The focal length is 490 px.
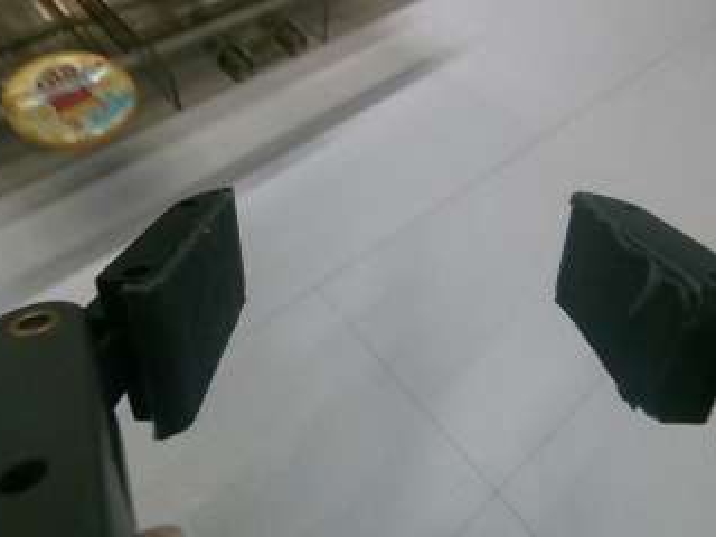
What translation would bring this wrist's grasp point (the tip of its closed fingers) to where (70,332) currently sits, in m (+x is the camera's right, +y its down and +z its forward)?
(-0.049, 0.014, -0.036)

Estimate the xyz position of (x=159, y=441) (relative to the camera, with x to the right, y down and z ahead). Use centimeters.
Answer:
(-6.2, 5.4, 15.2)

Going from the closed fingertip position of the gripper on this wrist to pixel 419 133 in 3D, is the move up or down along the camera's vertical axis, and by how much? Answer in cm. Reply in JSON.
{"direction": "up", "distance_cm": 6.0}

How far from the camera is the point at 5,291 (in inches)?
6.98

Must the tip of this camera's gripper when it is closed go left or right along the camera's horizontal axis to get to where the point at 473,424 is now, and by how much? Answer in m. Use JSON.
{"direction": "right", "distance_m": 0.031}

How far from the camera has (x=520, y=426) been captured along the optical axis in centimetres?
16.1

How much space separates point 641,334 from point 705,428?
117 mm

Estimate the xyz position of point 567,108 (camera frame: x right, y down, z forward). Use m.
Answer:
(0.108, -0.082, 0.246)

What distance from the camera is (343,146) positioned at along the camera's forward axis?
225 millimetres

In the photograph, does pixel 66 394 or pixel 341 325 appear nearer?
pixel 66 394

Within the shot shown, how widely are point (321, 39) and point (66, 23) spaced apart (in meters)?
0.139

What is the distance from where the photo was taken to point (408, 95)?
247 millimetres

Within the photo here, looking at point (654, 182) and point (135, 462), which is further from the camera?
point (654, 182)

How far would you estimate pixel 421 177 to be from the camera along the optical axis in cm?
21.8

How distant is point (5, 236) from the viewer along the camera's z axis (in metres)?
0.190

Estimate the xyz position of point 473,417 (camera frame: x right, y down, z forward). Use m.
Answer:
(0.039, 0.050, 0.162)

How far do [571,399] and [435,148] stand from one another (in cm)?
12.5

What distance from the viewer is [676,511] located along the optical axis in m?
0.149

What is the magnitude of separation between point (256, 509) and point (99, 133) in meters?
0.137

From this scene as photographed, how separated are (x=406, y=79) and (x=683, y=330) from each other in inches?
8.34

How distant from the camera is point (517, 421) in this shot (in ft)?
0.530

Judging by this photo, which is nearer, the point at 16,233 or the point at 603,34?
the point at 16,233

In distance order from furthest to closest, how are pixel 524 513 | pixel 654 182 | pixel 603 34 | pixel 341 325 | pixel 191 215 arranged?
pixel 603 34
pixel 654 182
pixel 341 325
pixel 524 513
pixel 191 215

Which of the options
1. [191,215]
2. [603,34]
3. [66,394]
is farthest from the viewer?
[603,34]

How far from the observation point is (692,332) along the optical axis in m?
0.073

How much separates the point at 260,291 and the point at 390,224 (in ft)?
0.197

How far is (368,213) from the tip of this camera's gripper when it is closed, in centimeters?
10.0
